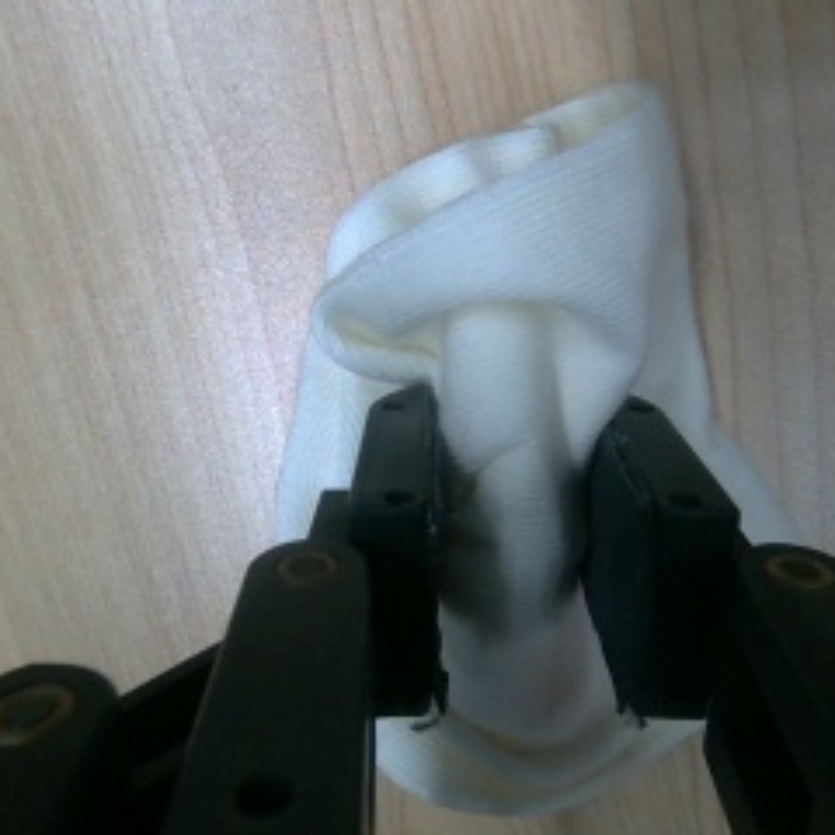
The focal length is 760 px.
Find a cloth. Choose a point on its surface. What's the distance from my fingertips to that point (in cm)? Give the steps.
Where the fingertips would meet: pixel (493, 475), depth ≈ 11.2 cm
Cloth: pixel (502, 297), depth ≈ 9.1 cm
Ahead = object depth − fingertip depth = 9.1 − 11.2 = -2.1 cm
Right of the fingertips ≈ 0.0 cm
Down from the fingertips ≈ -2.3 cm
Straight-line distance = √(ahead² + right² + down²) = √((-2.1)² + 0.0² + (-2.3)²) = 3.1 cm
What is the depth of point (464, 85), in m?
0.112
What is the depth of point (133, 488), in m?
0.130
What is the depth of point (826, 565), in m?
0.072
